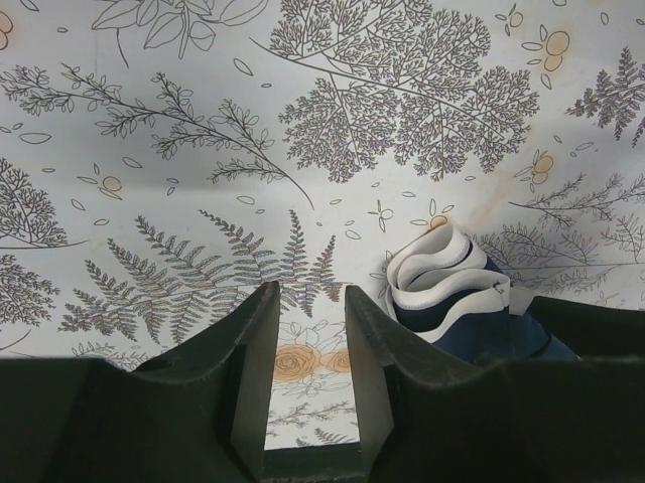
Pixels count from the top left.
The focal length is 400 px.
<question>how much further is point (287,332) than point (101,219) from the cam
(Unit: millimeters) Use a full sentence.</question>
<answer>Point (287,332) is farther from the camera than point (101,219) by 66 mm.</answer>
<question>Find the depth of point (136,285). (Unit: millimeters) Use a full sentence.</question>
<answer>Along the camera's viewing axis, point (136,285) is 206 mm out.</answer>
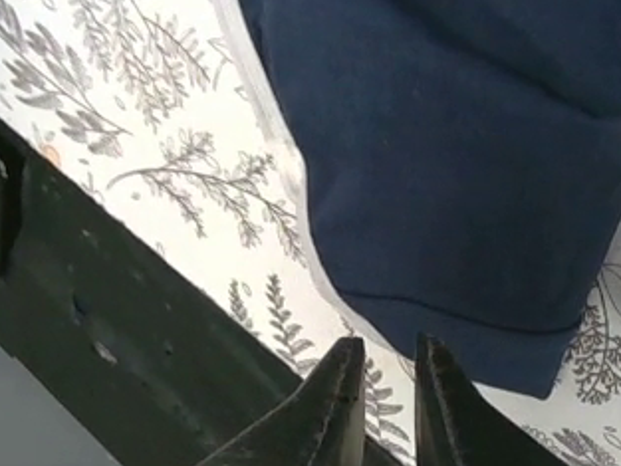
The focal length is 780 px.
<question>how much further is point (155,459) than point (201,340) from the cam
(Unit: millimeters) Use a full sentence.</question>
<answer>Point (155,459) is farther from the camera than point (201,340) by 45 mm.</answer>
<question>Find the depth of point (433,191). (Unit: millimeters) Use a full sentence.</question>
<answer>Along the camera's viewing axis, point (433,191) is 188 mm out.</answer>
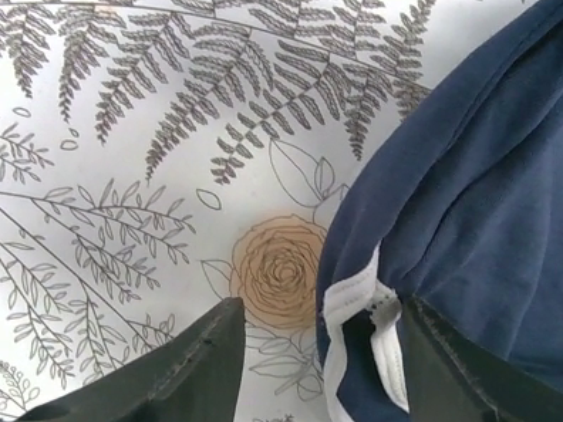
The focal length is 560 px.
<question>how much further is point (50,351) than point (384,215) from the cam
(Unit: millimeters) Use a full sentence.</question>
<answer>Point (50,351) is farther from the camera than point (384,215) by 61 mm.</answer>
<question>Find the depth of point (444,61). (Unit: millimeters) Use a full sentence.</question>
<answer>Along the camera's viewing axis, point (444,61) is 175 mm out.</answer>
